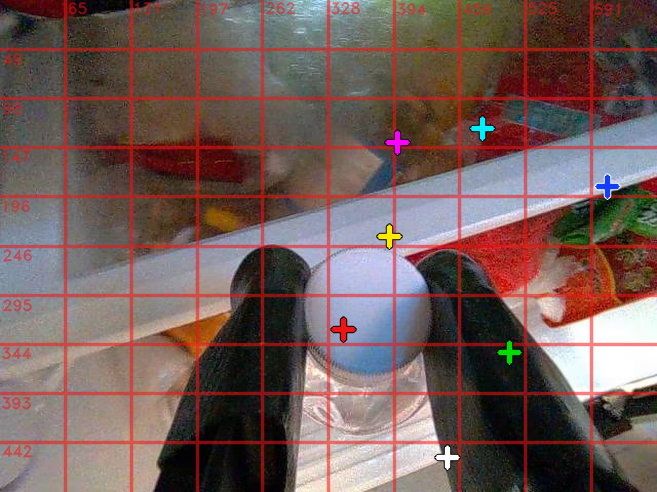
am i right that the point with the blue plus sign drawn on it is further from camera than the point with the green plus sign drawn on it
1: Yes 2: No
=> 1
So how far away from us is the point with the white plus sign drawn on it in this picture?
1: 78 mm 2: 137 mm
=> 1
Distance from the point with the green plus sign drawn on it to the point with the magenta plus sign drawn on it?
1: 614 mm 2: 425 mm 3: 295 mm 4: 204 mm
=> 3
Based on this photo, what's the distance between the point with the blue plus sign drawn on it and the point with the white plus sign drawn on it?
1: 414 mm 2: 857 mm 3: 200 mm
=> 3
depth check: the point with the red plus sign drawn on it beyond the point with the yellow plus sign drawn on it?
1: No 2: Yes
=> 1
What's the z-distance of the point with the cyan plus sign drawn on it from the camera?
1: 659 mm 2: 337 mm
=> 2
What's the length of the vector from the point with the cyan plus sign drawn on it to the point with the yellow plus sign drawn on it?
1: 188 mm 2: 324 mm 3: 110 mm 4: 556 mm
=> 1
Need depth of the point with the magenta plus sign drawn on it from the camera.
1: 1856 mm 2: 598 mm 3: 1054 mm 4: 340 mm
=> 4
